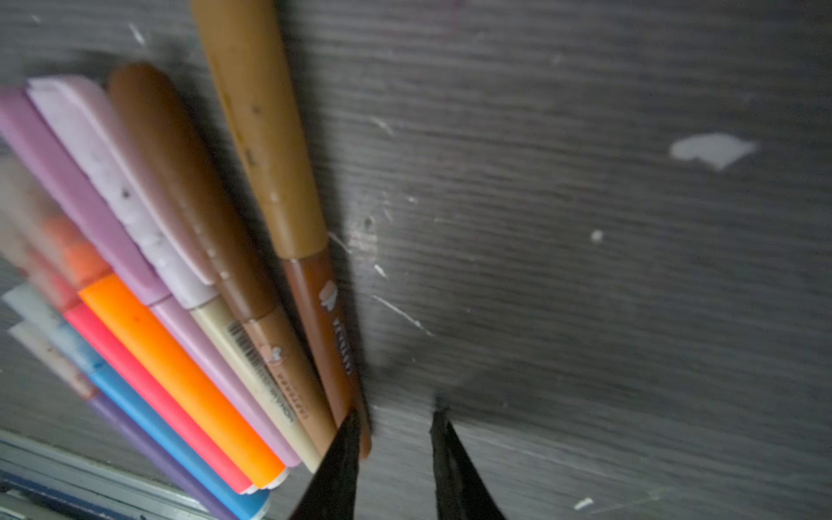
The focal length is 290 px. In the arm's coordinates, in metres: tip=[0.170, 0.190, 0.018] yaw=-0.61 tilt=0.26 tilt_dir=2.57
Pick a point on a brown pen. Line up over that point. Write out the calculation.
Brown pen: at (323, 323)
Going straight down, the gripper lands at: (402, 404)
Offset right in the image: about -0.019 m
Offset up in the image: about 0.038 m
Image right, in the arm's axes = (cos(yaw), sin(yaw)) = (cos(-0.61), sin(-0.61)) = (0.820, -0.573)
Image up, in the arm's axes = (-sin(yaw), cos(yaw)) = (0.573, 0.820)
Move = offset right * image right + offset up * image up = -0.019 * (0.820, -0.573) + 0.038 * (0.573, 0.820) = (0.006, 0.042) m
New position = tip + move = (0.170, 0.190) + (0.006, 0.042) = (0.176, 0.232) m
Length of the move = sqrt(0.006^2 + 0.042^2) = 0.042 m
Lined up already (within 0.02 m)? 0.042 >= 0.02, so no
